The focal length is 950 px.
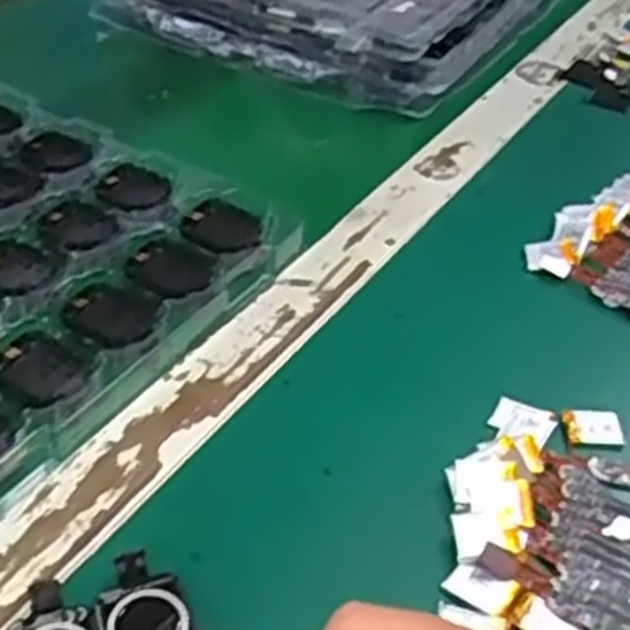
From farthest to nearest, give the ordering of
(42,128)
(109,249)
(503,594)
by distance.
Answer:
(42,128), (109,249), (503,594)

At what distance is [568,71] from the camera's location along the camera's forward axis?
0.738 meters

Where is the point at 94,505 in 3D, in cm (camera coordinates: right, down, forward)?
(-9.1, 7.9, 39.5)

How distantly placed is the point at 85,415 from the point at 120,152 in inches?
8.09

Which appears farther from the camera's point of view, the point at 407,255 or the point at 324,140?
the point at 324,140

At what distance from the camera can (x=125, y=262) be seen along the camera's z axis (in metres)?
0.503

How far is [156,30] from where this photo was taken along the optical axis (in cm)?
75.7

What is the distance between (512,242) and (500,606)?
24.2 cm

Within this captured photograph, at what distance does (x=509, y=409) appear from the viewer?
45.0 centimetres

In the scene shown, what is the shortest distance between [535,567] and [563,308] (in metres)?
0.180

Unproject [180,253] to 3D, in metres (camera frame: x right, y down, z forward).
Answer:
(-0.072, -0.033, 0.509)

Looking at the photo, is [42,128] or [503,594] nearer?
[503,594]

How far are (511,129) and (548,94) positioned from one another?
64mm

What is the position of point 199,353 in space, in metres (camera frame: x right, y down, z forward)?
(-0.057, 0.019, 0.468)

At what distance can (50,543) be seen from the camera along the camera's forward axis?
14.97 inches

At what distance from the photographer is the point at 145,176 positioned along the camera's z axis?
21.94 inches

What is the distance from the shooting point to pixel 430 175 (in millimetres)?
609

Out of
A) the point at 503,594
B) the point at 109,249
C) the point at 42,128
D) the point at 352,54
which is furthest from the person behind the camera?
the point at 352,54

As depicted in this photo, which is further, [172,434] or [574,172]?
[574,172]

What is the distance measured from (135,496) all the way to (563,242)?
27.9 cm

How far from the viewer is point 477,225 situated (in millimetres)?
561

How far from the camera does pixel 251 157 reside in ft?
2.550

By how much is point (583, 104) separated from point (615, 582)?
1.370 ft
